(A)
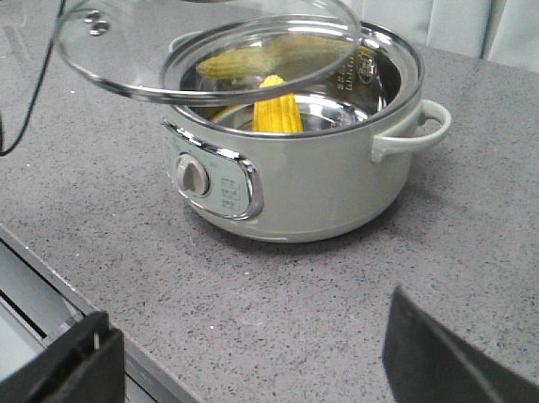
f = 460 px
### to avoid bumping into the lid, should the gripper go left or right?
right

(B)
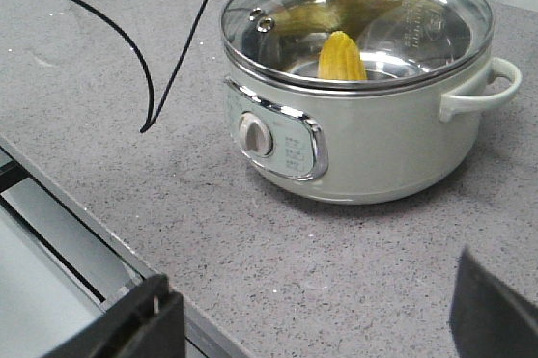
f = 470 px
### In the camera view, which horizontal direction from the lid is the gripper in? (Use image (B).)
left

